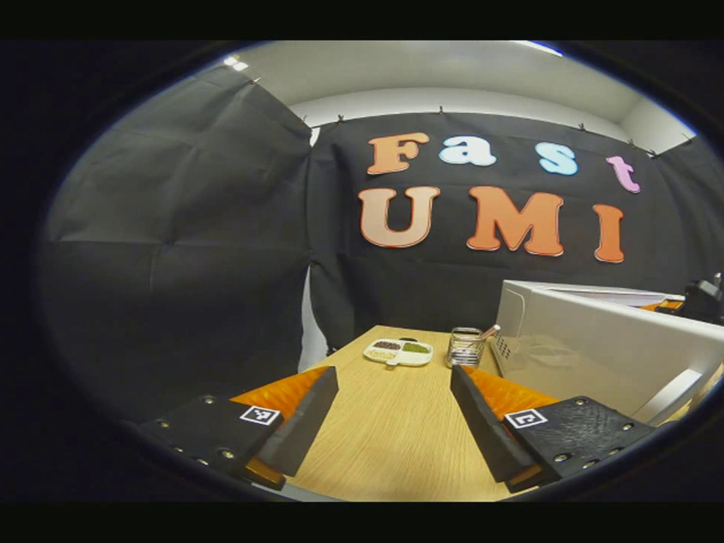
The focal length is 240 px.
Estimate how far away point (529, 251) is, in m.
0.808
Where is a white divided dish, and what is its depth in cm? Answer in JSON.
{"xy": [398, 351], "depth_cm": 63.3}
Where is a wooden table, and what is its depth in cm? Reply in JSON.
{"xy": [398, 437], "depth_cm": 28.3}
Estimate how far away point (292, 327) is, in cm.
97.9
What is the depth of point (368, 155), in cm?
96.2
